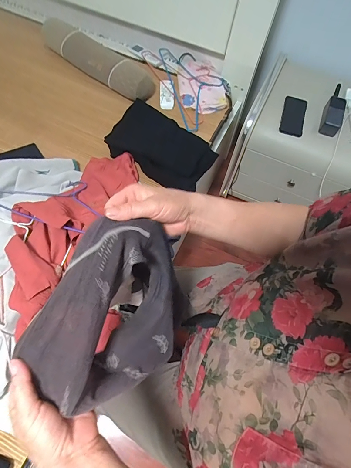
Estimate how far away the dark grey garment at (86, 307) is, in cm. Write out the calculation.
Opposite edges: (161, 223), (50, 403)
Actual size ≈ 25.6 cm
Size in the image = √((161 - 50)² + (403 - 223)²) = 211 px
Focal length ≈ 280 px
Depth = focal length · actual size / size in the image = 280 · 25.6 / 211 = 34.0 cm
